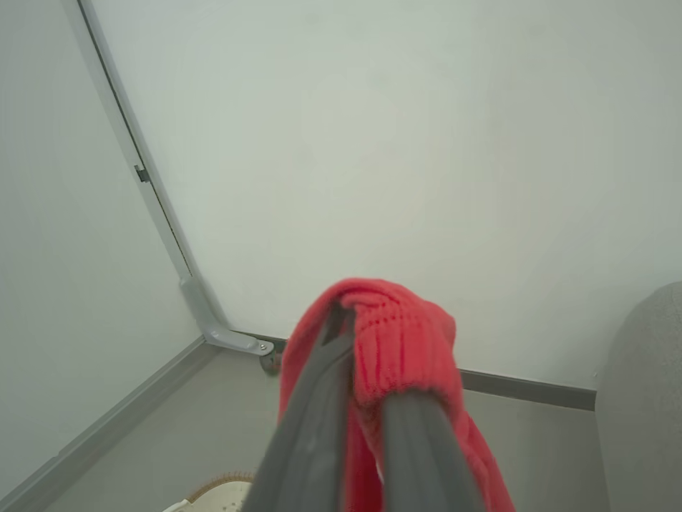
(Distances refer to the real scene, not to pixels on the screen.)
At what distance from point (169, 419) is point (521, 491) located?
72.7 centimetres

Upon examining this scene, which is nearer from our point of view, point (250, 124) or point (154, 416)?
point (250, 124)

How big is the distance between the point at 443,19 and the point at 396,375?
0.493 meters

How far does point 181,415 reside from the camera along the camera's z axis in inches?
31.07

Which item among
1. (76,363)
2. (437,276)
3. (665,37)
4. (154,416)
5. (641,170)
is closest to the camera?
(665,37)

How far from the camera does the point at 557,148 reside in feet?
1.400

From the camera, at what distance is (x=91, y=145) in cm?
72.0

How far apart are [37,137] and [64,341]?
36.3cm

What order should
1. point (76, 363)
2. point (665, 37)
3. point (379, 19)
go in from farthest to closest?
point (76, 363), point (379, 19), point (665, 37)

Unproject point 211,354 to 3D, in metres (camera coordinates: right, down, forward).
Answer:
(-0.345, 0.266, 0.955)

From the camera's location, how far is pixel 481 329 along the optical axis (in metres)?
0.602

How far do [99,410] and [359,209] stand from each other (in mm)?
667

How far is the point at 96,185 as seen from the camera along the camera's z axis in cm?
72.8

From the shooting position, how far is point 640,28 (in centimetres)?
34.0

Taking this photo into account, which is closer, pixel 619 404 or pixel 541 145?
pixel 619 404

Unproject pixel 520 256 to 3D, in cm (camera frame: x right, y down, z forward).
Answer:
(27.6, 0.0, 51.0)

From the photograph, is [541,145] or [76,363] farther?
[76,363]

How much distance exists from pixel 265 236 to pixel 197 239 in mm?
211

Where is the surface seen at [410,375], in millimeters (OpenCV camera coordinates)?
(14, 25, 69)

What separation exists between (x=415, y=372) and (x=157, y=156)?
85.8 cm

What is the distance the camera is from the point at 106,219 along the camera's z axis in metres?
0.744

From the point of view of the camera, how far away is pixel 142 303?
2.633ft

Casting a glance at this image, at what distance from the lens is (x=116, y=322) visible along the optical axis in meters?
0.759
